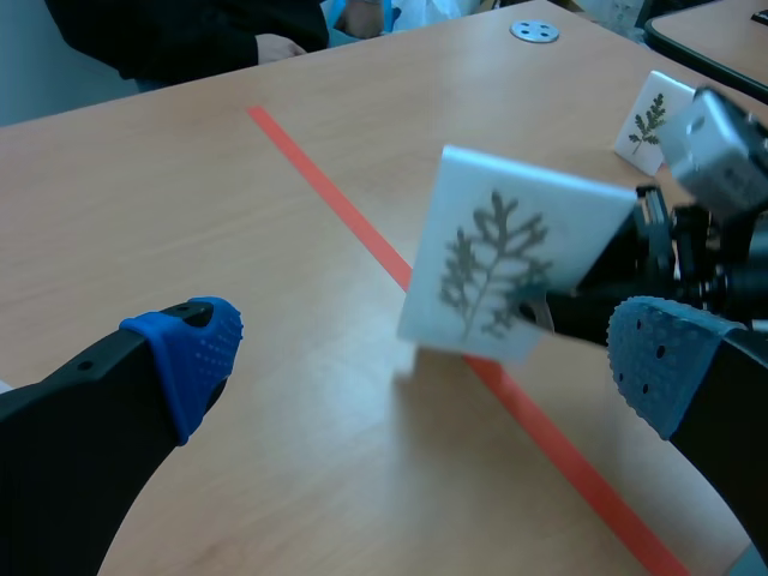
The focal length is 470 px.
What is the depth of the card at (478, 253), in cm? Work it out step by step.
True span ≈ 8.9 cm
Endpoints: (421, 239), (578, 280)
Span in the image = √((578 - 421)² + (280 - 239)²) = 162 px
Depth = focal length · true span / span in the image = 470 · 8.9 / 162 = 25.8 cm
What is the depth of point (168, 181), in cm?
44.7
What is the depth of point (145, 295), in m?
0.37
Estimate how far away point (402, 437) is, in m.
0.31
